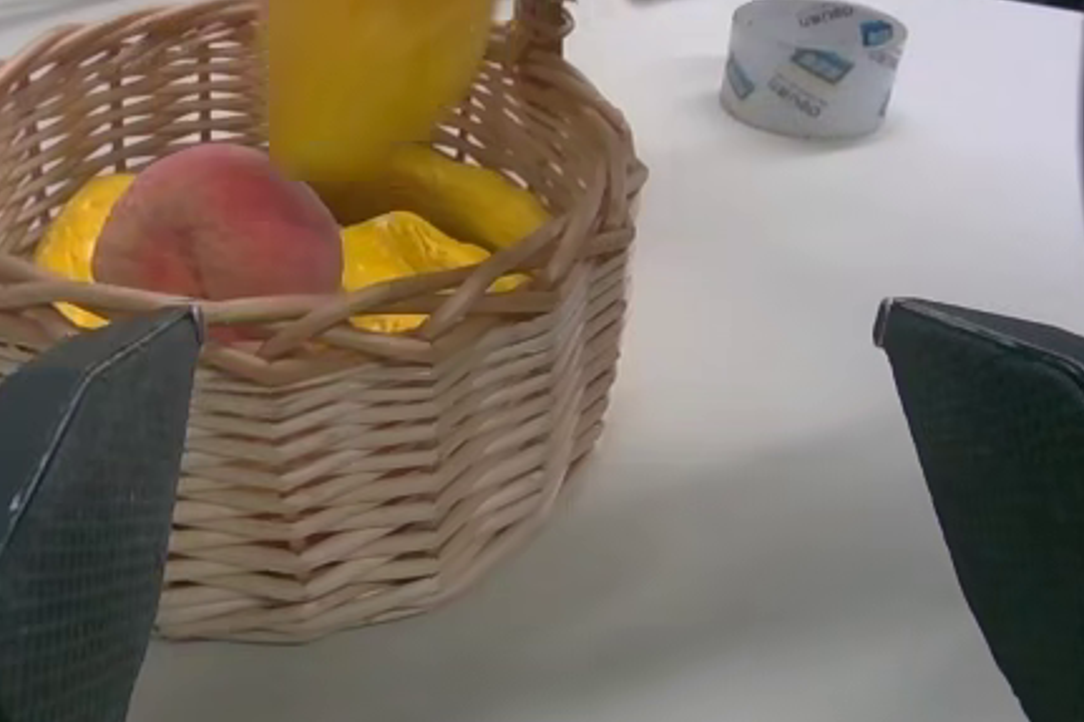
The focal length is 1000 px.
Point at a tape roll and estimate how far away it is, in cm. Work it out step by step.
Pixel: (813, 61)
Edge pixels: (730, 54), (894, 82)
Size in the image = sqrt((894 - 730)**2 + (82 - 54)**2) = 166 px
Actual size ~ 8.3 cm
Distance = focal length * actual size / size in the image = 1000 * 8.3 / 166 = 50.0 cm
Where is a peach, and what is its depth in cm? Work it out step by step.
Pixel: (210, 225)
Edge pixels: (106, 222), (335, 222)
Size in the image = 335 - 106 = 229 px
Actual size ~ 5.7 cm
Distance = focal length * actual size / size in the image = 1000 * 5.7 / 229 = 24.9 cm
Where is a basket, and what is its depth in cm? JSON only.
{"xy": [365, 469], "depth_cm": 22.8}
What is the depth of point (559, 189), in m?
0.314
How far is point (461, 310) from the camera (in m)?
0.211
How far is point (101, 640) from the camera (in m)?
0.072
